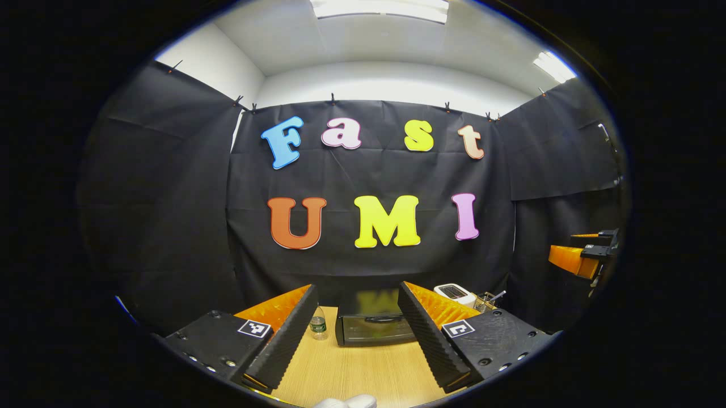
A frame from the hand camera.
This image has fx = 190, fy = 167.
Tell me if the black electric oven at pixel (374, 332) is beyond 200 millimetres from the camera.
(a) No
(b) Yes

b

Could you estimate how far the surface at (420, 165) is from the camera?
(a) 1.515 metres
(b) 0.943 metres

b

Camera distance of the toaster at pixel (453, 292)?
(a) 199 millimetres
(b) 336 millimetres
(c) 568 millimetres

c

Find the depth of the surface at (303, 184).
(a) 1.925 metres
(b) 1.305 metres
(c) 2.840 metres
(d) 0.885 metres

d

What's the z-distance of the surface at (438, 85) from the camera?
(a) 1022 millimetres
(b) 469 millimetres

a

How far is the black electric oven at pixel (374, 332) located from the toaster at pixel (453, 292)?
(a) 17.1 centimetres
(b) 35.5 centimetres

b

